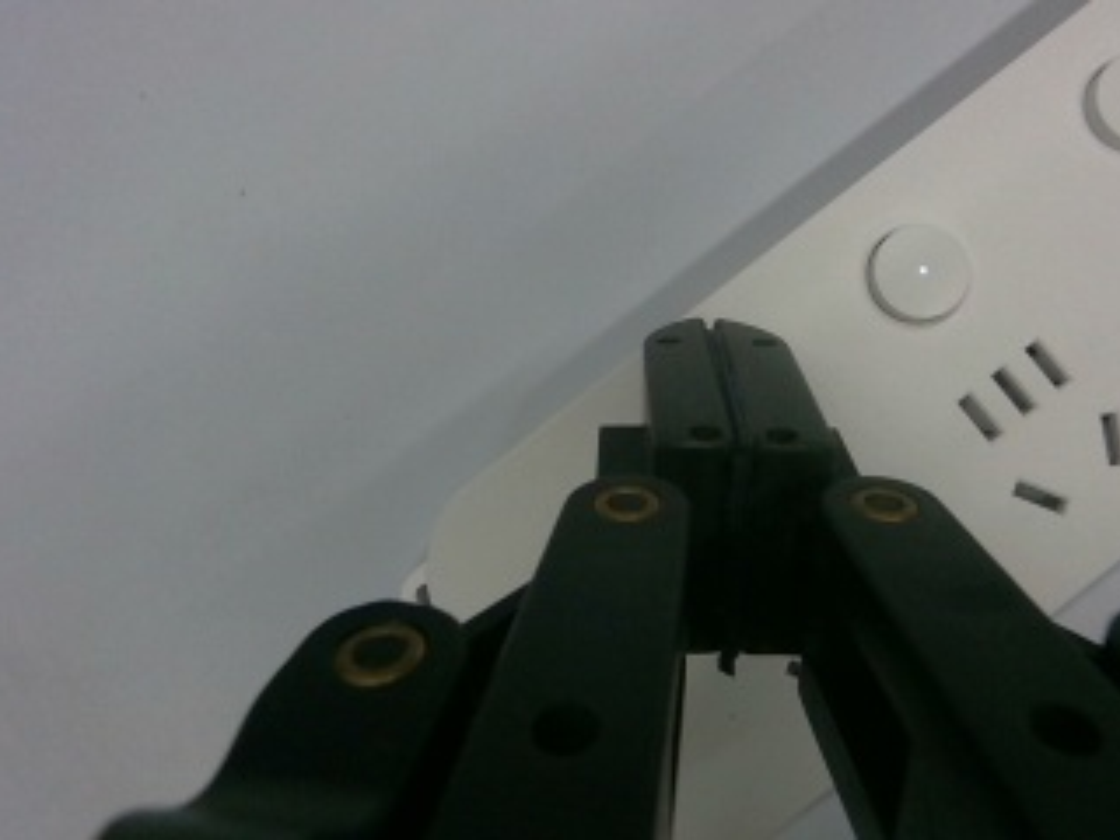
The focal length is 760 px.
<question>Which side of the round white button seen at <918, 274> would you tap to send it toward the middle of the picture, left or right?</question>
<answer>right</answer>
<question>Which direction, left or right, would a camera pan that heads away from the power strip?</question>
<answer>left</answer>
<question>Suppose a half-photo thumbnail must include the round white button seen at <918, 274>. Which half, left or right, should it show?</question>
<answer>right</answer>
